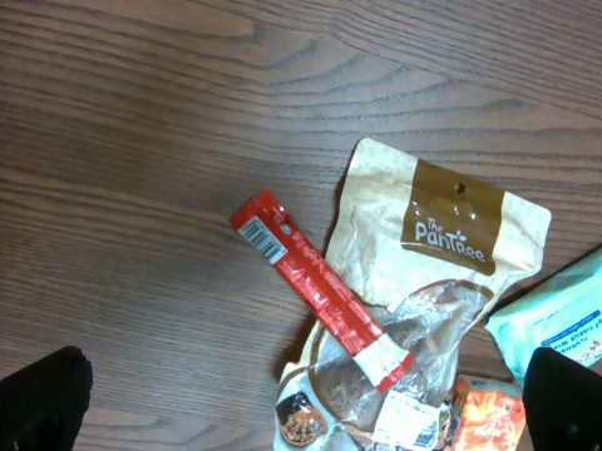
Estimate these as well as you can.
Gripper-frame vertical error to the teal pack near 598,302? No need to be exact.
Down by 11cm
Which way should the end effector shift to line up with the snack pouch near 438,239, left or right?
Right
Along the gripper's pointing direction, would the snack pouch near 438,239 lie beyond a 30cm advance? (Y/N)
N
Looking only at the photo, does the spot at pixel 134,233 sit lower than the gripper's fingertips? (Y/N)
N
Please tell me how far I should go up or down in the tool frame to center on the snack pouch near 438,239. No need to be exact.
Down by 5cm
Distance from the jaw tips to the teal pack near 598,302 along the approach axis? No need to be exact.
17cm
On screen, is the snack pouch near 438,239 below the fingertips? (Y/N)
N
